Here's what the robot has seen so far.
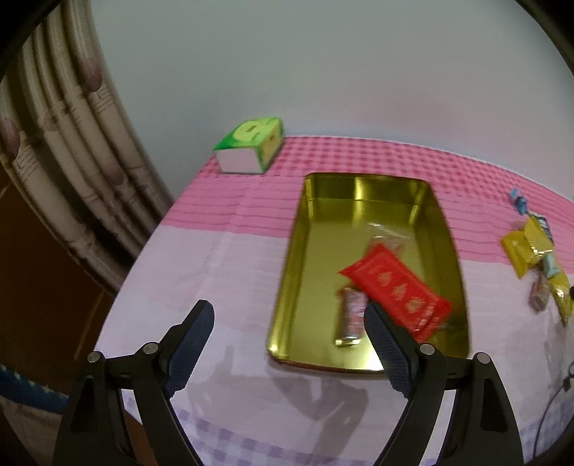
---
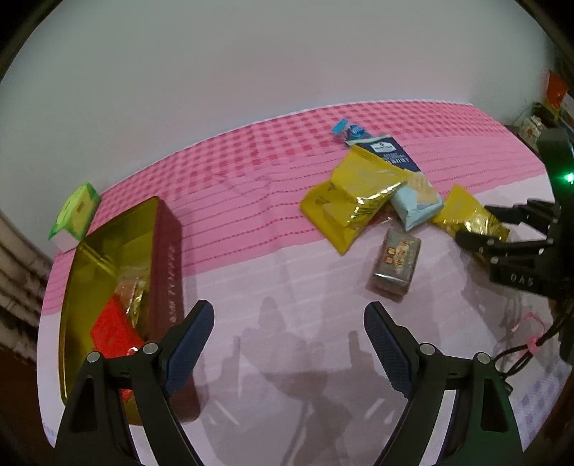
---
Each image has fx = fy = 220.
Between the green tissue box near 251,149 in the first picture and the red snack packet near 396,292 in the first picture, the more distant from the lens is the green tissue box.
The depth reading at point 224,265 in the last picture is 8.3 in.
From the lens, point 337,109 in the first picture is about 15.8 in away.
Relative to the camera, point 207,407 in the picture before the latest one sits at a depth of 6.5 in.
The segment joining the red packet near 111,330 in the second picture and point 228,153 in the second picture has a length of 12.0 in.
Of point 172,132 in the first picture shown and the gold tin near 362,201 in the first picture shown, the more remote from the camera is point 172,132 in the first picture shown.
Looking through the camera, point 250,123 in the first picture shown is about 16.2 in away.
